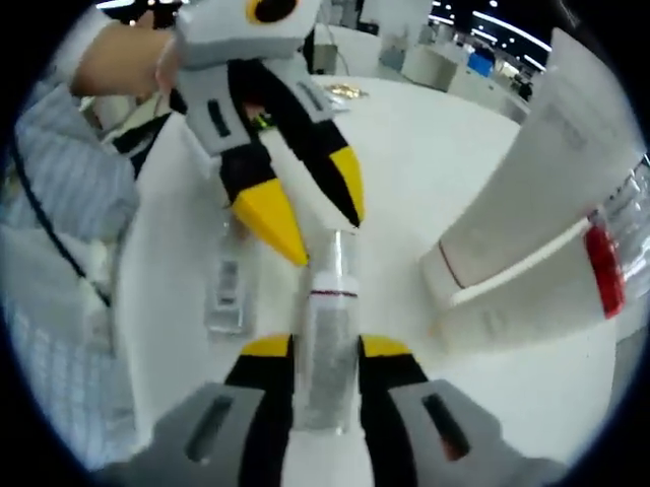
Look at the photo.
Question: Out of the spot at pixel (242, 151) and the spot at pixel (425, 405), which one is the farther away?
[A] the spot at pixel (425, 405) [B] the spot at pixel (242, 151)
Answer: [B]

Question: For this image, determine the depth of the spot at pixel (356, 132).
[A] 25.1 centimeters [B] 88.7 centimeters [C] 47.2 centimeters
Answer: [A]

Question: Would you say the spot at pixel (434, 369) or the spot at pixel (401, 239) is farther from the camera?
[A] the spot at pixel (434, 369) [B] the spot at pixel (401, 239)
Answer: [B]

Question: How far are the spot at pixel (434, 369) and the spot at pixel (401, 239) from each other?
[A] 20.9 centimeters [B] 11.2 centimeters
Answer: [B]

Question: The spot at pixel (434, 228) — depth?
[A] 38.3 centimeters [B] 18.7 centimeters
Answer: [B]

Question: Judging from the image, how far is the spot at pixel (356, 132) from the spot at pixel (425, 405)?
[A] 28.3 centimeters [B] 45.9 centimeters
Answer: [A]

